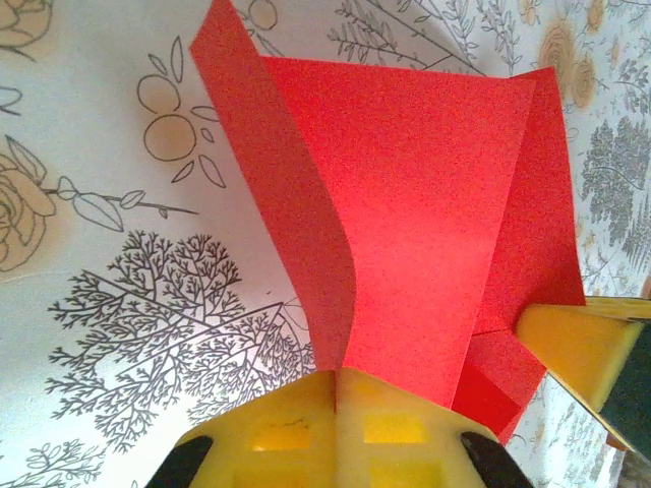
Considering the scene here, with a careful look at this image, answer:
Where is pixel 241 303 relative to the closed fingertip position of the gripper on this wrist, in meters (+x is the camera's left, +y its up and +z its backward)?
(0.028, 0.017, -0.025)

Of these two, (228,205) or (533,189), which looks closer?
(228,205)

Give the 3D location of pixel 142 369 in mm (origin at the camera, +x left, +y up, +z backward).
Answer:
(49, -33, -104)

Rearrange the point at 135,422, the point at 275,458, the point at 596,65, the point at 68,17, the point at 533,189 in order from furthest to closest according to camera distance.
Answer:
the point at 596,65 → the point at 533,189 → the point at 135,422 → the point at 68,17 → the point at 275,458

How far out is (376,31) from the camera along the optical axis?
5.17 inches

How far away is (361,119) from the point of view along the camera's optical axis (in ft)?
0.371

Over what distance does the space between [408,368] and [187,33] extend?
0.117 m

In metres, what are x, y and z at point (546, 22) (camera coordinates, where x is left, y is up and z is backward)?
(-0.111, 0.113, -0.200)

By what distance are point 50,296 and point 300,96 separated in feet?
0.256

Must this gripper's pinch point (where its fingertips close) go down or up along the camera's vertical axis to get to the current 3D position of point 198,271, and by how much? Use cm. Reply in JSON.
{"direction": "up", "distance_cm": 2.7}

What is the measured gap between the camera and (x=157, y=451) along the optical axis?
0.363 ft

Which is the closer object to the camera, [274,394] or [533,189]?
[274,394]

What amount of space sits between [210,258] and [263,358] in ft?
0.129

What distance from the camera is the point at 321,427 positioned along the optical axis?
66 millimetres

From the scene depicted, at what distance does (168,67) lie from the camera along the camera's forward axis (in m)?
0.094

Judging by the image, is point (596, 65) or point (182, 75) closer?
point (182, 75)

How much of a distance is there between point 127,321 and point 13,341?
0.023 m

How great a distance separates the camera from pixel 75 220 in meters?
0.088

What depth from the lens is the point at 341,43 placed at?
0.405 ft

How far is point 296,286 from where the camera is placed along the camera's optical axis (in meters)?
0.125

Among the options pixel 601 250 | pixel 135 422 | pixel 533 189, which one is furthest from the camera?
pixel 601 250

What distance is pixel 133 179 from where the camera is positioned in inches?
3.69

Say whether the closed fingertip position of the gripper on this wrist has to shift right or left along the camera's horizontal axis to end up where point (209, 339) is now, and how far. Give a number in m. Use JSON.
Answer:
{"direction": "left", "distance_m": 0.036}

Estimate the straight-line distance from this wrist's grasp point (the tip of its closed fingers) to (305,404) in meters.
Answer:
0.021

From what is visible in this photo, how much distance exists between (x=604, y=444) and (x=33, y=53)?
0.609m

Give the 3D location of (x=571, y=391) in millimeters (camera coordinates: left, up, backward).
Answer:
(-91, -55, -147)

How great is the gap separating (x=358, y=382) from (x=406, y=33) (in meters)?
0.121
